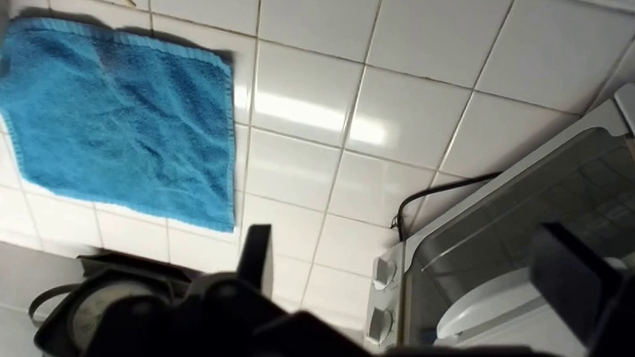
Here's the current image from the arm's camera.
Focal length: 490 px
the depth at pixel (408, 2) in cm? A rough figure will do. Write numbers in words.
Forty-five centimetres
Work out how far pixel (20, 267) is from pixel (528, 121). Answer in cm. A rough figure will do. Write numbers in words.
Seventy-nine centimetres
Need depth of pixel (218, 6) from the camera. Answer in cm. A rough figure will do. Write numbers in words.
Forty-eight centimetres
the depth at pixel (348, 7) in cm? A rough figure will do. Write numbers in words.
Forty-six centimetres
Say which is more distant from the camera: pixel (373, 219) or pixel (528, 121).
Pixel (373, 219)
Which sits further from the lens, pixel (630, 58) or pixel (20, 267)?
Pixel (20, 267)
